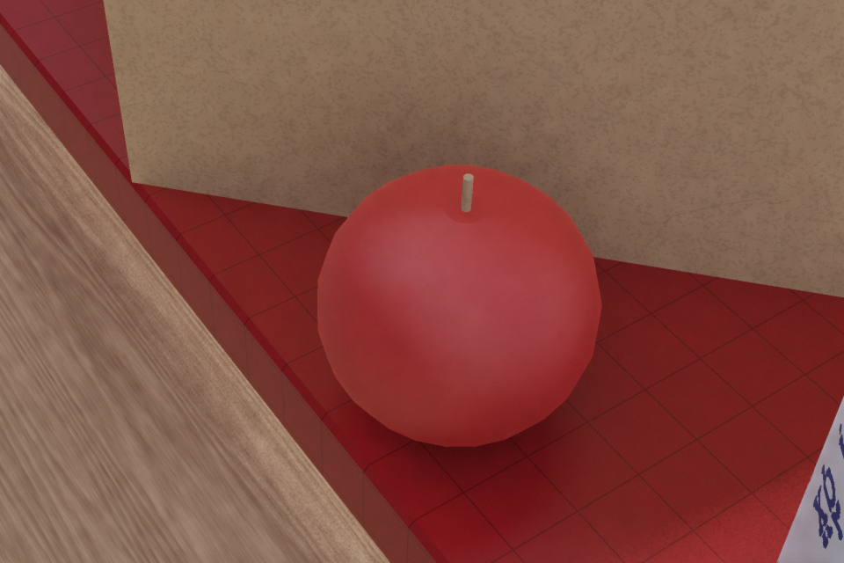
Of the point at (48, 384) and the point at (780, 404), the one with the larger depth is the point at (48, 384).
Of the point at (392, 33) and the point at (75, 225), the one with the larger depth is the point at (75, 225).
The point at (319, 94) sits 39.5 centimeters from the camera.
